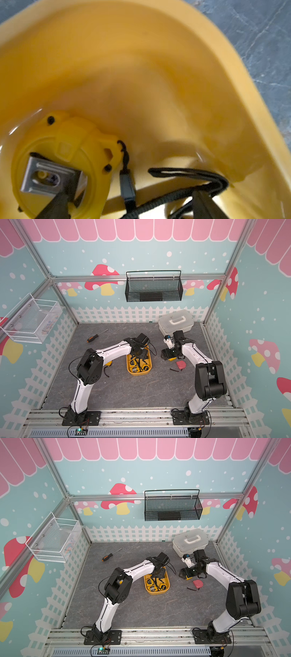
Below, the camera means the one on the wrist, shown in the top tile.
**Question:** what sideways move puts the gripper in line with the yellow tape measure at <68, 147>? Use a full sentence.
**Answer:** The TCP must translate sideways to align with the yellow tape measure at <68, 147>, by 3.4 cm to the left.

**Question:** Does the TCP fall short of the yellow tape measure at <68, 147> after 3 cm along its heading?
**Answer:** no

